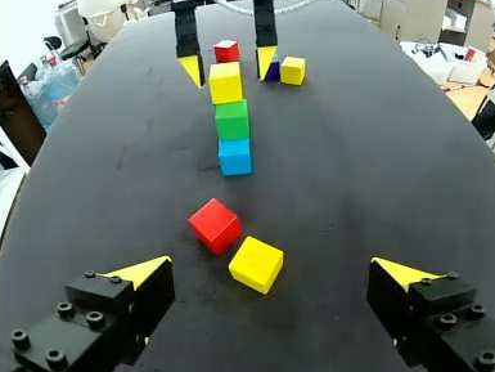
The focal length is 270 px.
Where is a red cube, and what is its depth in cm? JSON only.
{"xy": [214, 225], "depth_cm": 21.4}
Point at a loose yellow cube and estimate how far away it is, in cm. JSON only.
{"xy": [257, 263], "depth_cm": 19.2}
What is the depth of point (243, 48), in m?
0.488
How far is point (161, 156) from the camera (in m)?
0.305
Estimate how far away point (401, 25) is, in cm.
169.0
